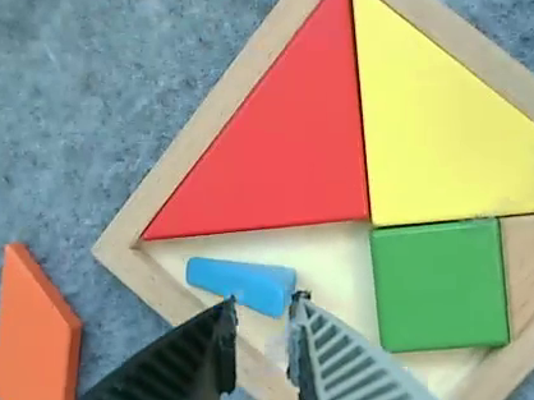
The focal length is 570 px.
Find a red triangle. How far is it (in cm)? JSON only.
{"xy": [282, 166], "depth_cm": 16.6}
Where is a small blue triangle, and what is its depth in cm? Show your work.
Location: (262, 288)
Edge pixels: (187, 281), (292, 293)
Size in the image = √((292 - 187)² + (293 - 281)²) = 106 px
Physical size ≈ 3.3 cm
Distance = focal length · physical size / size in the image = 570 · 3.3 / 106 = 17.7 cm
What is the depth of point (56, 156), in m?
0.18
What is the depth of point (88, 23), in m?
0.18
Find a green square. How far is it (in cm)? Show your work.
Location: (438, 271)
Edge pixels: (376, 293), (503, 281)
Size in the image = √((503 - 376)² + (293 - 281)²) = 128 px
Physical size ≈ 3.5 cm
Distance = focal length · physical size / size in the image = 570 · 3.5 / 128 = 15.6 cm
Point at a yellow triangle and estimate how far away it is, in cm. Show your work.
Location: (452, 152)
Edge pixels: (383, 225), (492, 89)
Size in the image = √((492 - 383)² + (225 - 89)²) = 174 px
Physical size ≈ 4.7 cm
Distance = focal length · physical size / size in the image = 570 · 4.7 / 174 = 15.4 cm
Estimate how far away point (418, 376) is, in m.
0.17
